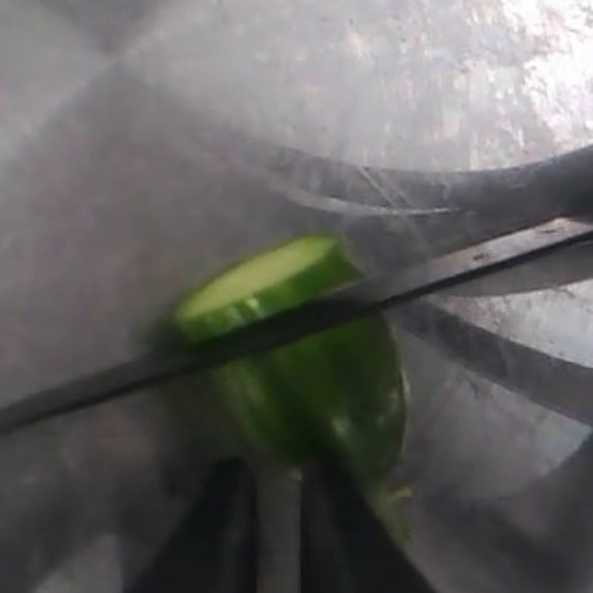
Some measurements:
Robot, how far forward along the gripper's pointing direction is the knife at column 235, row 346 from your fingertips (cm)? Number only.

0.7

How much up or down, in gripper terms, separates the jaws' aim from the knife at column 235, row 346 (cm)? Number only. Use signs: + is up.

+2.3

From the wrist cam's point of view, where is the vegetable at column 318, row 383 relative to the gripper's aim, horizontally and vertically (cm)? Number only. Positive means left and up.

-0.5, +1.9

